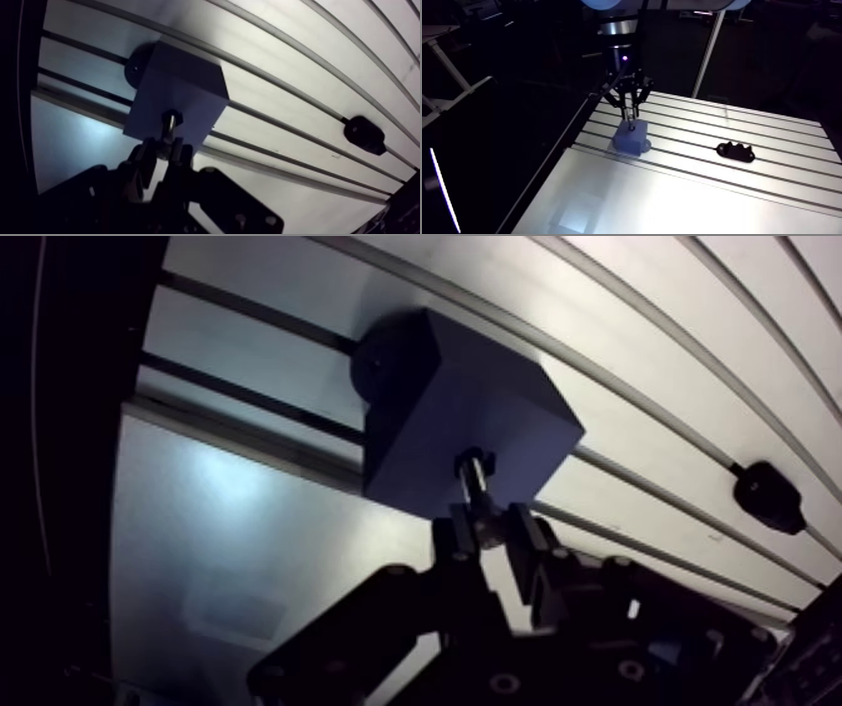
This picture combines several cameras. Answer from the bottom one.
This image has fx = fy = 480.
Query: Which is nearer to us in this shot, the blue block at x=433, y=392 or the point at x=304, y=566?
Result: The blue block at x=433, y=392.
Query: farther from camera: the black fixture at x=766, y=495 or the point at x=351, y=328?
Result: Probably the black fixture at x=766, y=495.
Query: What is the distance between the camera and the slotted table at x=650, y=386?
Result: Close to 10.5 in.
